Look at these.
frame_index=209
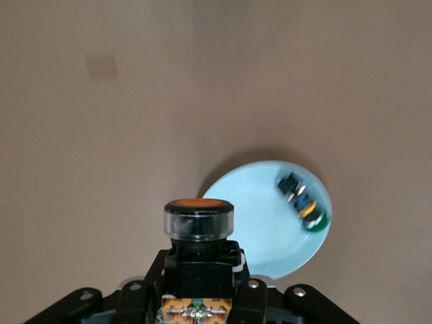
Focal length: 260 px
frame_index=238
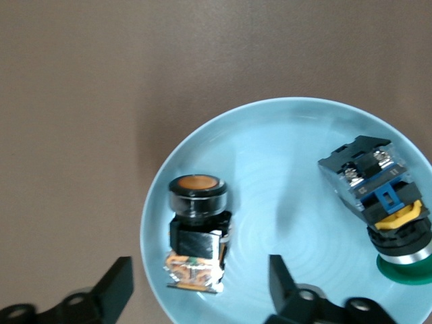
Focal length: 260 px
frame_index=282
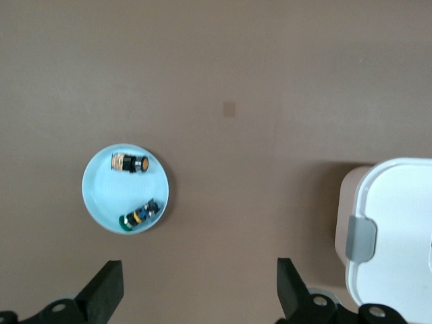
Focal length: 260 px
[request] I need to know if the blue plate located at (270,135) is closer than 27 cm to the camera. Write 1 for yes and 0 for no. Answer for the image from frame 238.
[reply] 1
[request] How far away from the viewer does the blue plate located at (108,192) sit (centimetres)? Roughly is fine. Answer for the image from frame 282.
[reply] 56 cm.
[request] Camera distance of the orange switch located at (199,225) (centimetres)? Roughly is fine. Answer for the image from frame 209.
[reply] 12 cm.
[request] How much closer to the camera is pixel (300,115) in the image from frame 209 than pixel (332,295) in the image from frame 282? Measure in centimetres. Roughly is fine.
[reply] 22 cm.
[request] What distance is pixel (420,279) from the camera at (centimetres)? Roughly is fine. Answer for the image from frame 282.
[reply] 37 cm.
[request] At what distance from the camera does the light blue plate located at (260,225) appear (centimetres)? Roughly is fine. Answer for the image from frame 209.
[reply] 36 cm.
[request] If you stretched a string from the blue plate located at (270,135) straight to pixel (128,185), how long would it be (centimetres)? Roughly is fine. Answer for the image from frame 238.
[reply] 10 cm.
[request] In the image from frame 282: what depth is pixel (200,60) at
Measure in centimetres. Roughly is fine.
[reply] 52 cm.
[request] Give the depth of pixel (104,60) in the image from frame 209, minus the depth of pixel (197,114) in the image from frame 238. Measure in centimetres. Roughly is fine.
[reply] 10 cm.
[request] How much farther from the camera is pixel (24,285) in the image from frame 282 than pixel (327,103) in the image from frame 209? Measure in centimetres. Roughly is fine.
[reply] 29 cm.
